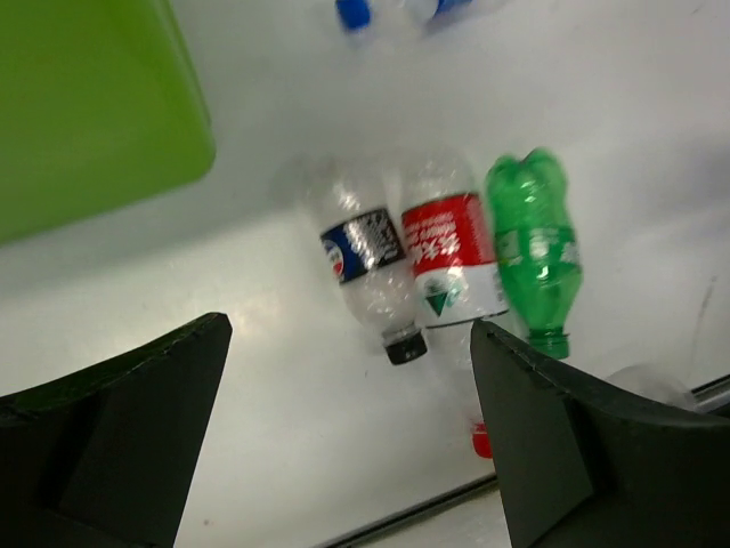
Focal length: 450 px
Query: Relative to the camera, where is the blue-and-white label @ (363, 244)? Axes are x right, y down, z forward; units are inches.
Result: (0.0, -0.9, 12.3)
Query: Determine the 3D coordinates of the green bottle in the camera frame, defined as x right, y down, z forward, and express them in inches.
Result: (5.0, -0.6, 12.8)
